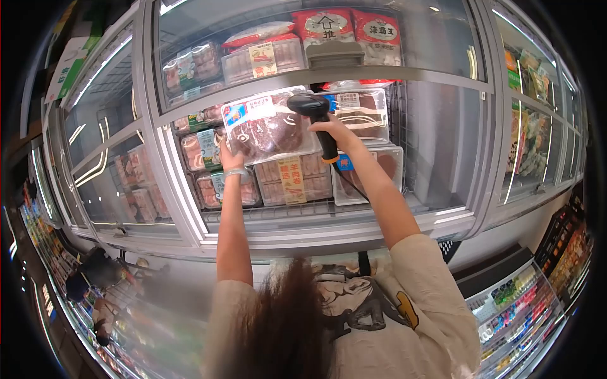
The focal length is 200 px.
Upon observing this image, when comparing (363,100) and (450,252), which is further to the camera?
(450,252)

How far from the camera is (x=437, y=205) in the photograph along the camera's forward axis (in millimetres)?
492

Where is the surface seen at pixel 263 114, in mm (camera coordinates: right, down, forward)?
(-103, -195, 473)

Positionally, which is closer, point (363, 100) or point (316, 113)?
point (316, 113)

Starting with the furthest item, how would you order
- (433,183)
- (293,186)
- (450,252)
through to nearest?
(450,252) → (293,186) → (433,183)

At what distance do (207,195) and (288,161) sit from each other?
13.46 inches

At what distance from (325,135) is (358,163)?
95mm

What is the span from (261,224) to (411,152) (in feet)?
1.88

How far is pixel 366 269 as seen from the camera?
388mm

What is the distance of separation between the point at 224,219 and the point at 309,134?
290mm

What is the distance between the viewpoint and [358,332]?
181 mm

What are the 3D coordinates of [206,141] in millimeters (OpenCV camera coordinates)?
(-321, -161, 572)

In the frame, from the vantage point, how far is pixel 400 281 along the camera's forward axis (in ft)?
0.82

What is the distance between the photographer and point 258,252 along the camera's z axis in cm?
44.2

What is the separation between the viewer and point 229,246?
332 mm

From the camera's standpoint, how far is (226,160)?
43.1 centimetres

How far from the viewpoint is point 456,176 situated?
37.8 centimetres

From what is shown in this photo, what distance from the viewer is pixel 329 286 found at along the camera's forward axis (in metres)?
0.32

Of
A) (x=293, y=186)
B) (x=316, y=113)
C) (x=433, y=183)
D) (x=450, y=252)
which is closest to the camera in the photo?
(x=316, y=113)

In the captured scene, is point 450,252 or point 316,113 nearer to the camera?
point 316,113

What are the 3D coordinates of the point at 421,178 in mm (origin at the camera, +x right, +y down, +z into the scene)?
(387, -37, 552)

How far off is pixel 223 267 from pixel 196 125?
0.46m

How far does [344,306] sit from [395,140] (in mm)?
648
